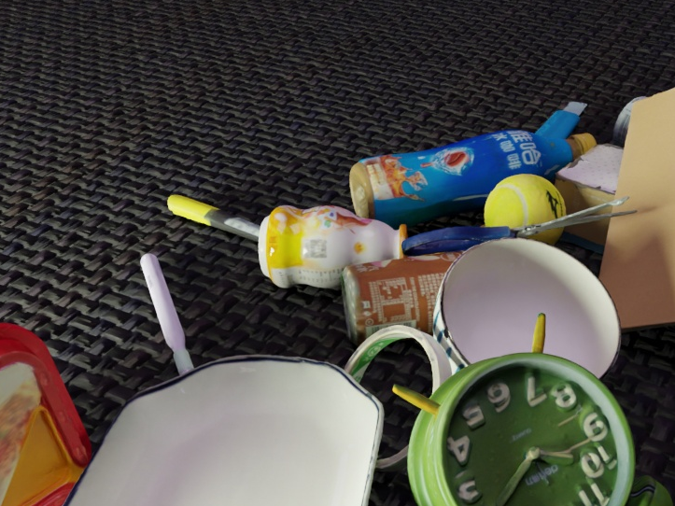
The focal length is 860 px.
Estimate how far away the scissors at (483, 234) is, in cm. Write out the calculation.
Opposite edges: (403, 249), (631, 211)
Physical size parallel to the image plane ≈ 16.9 cm
Size in the image = √((631 − 403)² + (249 − 211)²) = 231 px
Depth = focal length × physical size ÷ size in the image = 860 × 16.9 ÷ 231 = 62.9 cm
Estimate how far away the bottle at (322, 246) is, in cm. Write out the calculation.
Opposite edges: (257, 245), (402, 248)
Physical size parallel to the image plane ≈ 10.9 cm
Size in the image = √((402 − 257)² + (248 − 245)²) = 145 px
Depth = focal length × physical size ÷ size in the image = 860 × 10.9 ÷ 145 = 64.6 cm
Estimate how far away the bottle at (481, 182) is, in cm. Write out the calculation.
Opposite edges: (351, 195), (596, 143)
Physical size parallel to the image plane ≈ 21.4 cm
Size in the image = √((596 − 351)² + (195 − 143)²) = 250 px
Depth = focal length × physical size ÷ size in the image = 860 × 21.4 ÷ 250 = 73.6 cm
